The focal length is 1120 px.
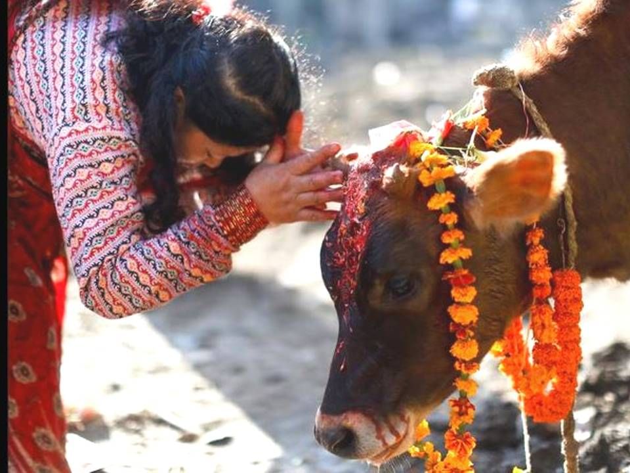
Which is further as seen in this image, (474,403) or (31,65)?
(474,403)

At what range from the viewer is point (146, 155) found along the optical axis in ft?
10.6

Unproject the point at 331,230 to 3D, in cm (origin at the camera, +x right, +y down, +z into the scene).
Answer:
(4, -2, 295)

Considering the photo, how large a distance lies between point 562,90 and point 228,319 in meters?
3.59

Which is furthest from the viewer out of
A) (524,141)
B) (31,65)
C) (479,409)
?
(479,409)

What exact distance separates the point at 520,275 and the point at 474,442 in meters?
0.48

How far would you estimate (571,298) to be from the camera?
3.00 m

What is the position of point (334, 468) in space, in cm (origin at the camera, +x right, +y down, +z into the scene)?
(7, 85, 411)

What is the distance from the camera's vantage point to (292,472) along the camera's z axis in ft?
13.6

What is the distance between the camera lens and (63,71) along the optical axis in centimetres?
316

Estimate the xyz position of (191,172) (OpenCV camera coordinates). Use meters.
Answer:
(-0.39, -0.20, 3.56)

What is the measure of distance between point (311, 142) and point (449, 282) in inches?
42.4

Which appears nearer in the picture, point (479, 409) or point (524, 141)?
point (524, 141)

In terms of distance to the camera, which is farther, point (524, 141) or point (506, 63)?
point (506, 63)

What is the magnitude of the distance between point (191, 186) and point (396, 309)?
101 centimetres

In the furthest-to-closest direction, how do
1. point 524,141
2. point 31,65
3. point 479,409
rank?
point 479,409, point 31,65, point 524,141

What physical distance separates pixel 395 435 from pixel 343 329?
304 mm

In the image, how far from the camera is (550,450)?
157 inches

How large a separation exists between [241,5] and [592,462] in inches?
78.0

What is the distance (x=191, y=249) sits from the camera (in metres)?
3.17

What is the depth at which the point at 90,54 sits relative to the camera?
10.5 feet

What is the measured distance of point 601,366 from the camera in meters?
4.59

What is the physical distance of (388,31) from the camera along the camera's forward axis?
19.8 m
